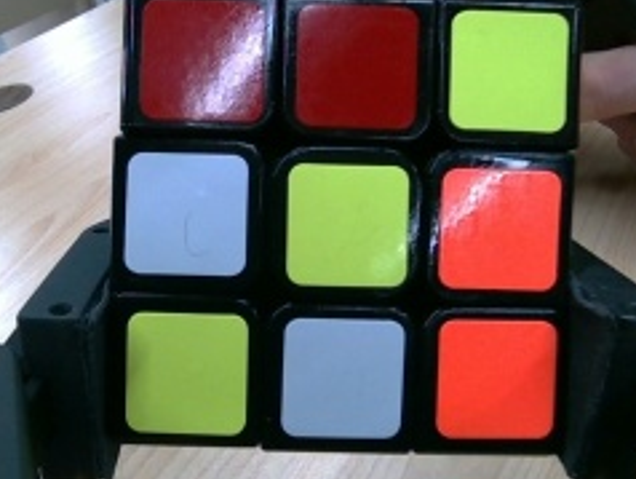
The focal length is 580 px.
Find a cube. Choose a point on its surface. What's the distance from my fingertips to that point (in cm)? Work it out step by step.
Where the fingertips would meet: at (307, 256), depth ≈ 11.2 cm
Cube: at (346, 215), depth ≈ 7.9 cm
Forward = object depth − fingertip depth = 7.9 − 11.2 = -3.3 cm
Right of the fingertips ≈ 0.2 cm
Down from the fingertips ≈ -0.6 cm
Straight-line distance = √(forward² + right² + down²) = √((-3.3)² + 0.2² + (-0.6)²) = 3.4 cm
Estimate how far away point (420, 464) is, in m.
0.172
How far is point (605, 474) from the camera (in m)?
0.076
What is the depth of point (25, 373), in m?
0.074
